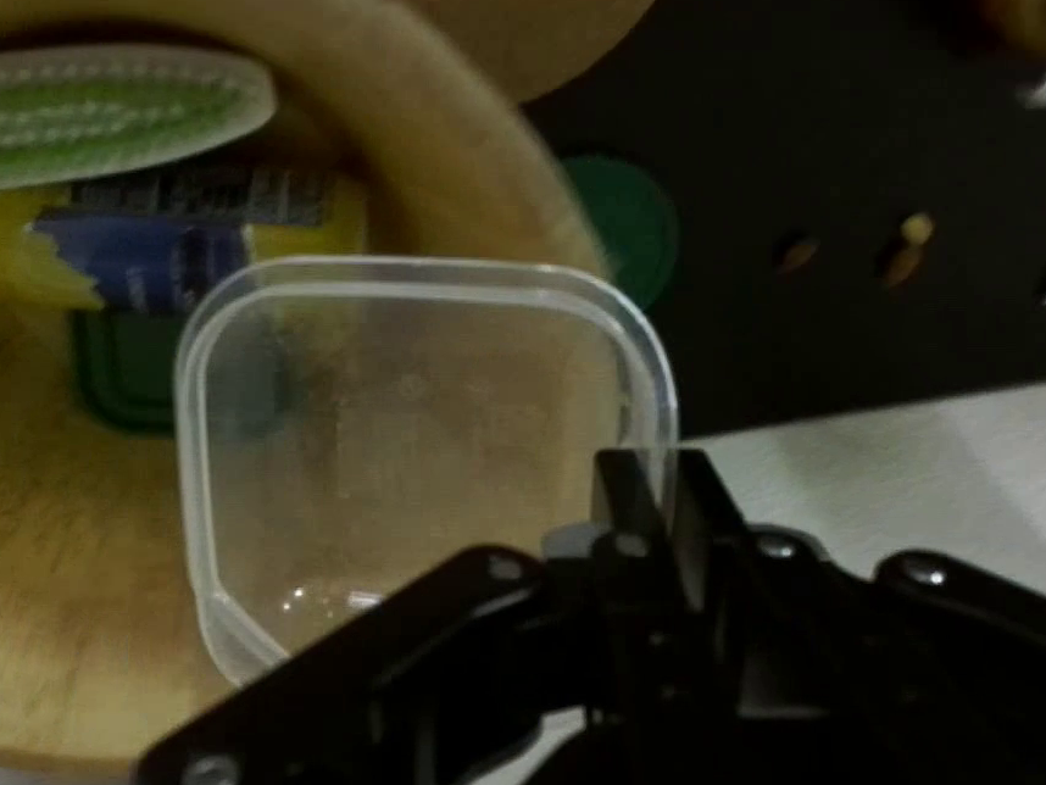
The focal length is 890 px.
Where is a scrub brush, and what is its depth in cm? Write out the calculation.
Position in the image: (37, 116)
Endpoints: (79, 47), (96, 175)
Size in pixels = sqrt((96 - 79)**2 + (175 - 47)**2) = 129 px
Physical size ~ 3.7 cm
Distance = focal length * physical size / size in pixels = 890 * 3.7 / 129 = 25.5 cm
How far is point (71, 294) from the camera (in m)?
0.311
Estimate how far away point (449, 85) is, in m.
0.194
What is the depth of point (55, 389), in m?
0.388
